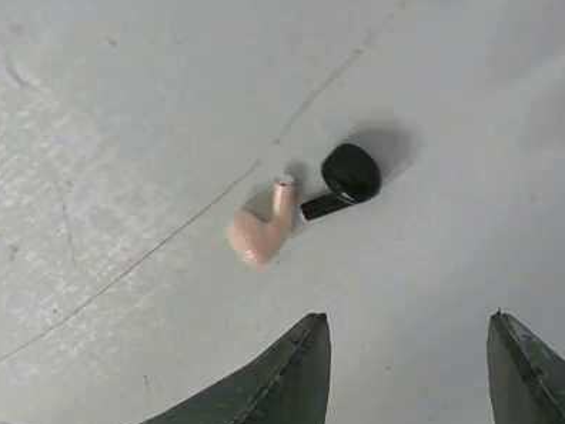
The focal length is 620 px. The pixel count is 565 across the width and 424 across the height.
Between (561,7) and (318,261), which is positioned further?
(318,261)

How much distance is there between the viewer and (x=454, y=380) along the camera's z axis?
223 millimetres

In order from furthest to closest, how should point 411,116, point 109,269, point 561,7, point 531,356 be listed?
1. point 109,269
2. point 411,116
3. point 561,7
4. point 531,356

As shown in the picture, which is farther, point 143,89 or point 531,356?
point 143,89

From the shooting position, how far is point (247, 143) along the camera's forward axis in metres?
0.190

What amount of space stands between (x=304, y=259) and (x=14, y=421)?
0.571 ft

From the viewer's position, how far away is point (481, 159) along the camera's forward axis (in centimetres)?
17.2

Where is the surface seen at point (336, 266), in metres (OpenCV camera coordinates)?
(0.018, 0.018, 0.207)

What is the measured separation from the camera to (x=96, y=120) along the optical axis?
0.199 meters

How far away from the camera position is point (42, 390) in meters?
0.282

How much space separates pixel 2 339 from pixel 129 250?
8.1cm

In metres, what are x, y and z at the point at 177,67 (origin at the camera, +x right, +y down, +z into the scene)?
(-0.028, -0.040, 0.182)

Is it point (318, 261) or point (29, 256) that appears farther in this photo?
point (29, 256)

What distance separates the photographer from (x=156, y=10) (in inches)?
6.88

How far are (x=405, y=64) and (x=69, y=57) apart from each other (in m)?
0.094

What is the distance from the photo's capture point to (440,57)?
160 millimetres

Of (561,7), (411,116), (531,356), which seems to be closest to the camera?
(531,356)

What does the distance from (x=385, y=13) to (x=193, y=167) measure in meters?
0.077

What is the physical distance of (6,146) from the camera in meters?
0.212

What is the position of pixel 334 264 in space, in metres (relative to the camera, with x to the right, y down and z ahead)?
(0.018, 0.018, 0.207)

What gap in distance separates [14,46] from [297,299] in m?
0.113

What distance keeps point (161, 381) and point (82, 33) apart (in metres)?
0.140

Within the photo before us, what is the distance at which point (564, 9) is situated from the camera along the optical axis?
145mm
